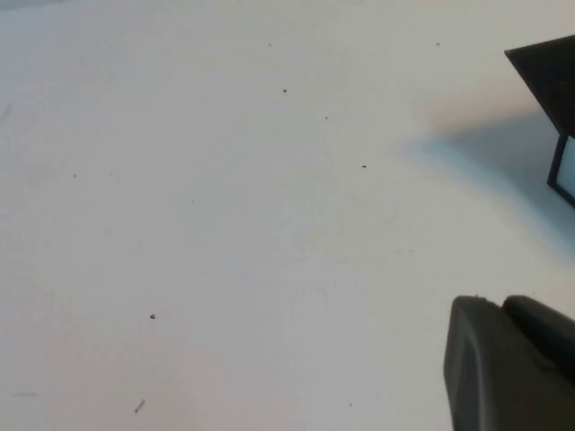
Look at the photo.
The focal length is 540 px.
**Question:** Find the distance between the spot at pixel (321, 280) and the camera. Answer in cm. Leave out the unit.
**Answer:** 28.7

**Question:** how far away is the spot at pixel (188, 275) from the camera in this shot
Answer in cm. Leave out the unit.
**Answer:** 30.5

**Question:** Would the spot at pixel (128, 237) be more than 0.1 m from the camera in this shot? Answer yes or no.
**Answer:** yes

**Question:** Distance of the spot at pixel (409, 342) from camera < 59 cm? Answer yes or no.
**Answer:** yes

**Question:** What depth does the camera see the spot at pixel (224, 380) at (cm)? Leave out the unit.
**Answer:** 25.4

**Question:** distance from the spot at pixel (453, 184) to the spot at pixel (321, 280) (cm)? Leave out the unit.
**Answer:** 10.5

